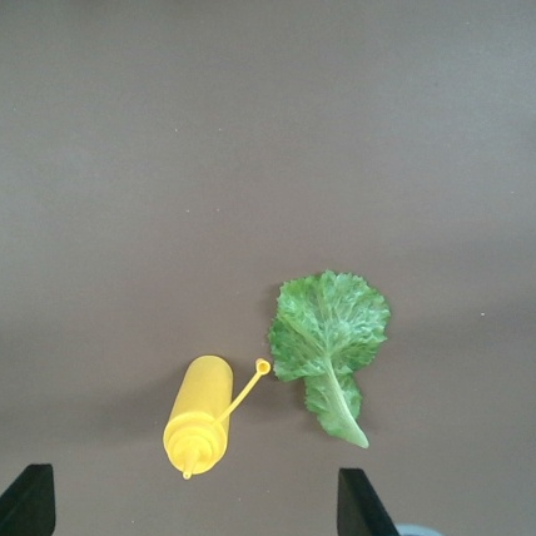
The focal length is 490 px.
| fingertip aim correction toward the lettuce leaf | 0.10m right, then 0.00m up |
| the yellow squeeze bottle from gripper fingertips | 0.18m |
| the lettuce leaf offset from the gripper tips along pointing direction | 0.30m |
